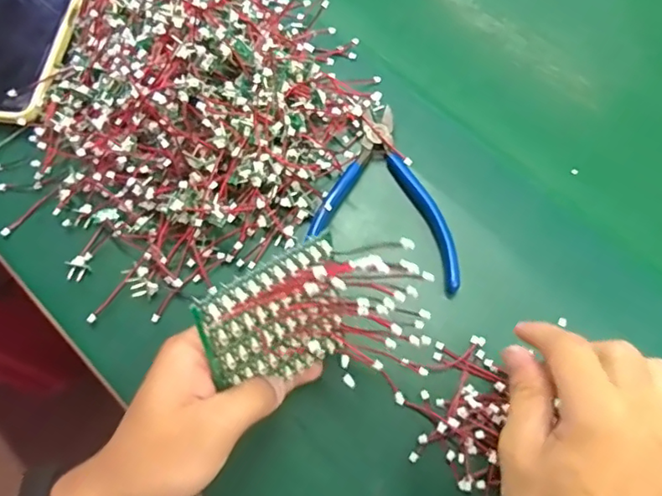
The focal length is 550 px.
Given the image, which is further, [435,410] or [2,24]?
[2,24]

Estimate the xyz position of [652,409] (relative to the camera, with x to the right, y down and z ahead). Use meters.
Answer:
(0.137, 0.069, 0.237)

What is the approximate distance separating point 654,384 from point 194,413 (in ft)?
0.716

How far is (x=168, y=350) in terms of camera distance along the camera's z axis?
0.283 m

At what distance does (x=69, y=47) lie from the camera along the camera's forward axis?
43.2 centimetres

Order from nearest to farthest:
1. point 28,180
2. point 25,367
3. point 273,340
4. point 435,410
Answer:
point 273,340
point 435,410
point 28,180
point 25,367

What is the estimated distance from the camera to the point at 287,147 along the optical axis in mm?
378

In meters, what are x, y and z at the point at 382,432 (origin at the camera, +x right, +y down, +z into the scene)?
(0.032, 0.113, 0.340)

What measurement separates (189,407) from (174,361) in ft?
0.079

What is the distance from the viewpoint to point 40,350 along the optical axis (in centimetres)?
100.1

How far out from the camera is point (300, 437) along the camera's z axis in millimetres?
346

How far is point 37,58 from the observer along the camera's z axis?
1.376 feet

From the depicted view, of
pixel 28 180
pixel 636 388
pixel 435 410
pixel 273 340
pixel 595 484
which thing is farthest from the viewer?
pixel 28 180

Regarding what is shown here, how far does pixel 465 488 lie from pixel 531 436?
0.280 feet

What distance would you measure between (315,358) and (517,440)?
12.3 centimetres

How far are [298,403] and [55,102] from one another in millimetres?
281

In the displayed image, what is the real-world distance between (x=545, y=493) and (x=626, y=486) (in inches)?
1.23

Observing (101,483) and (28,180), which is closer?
(101,483)

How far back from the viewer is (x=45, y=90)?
412mm

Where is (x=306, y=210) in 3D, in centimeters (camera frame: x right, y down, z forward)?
(-1.7, -2.6, 38.0)

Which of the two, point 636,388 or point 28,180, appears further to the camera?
point 28,180

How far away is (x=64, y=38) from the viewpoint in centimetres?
43.1

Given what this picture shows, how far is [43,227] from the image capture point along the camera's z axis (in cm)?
38.4
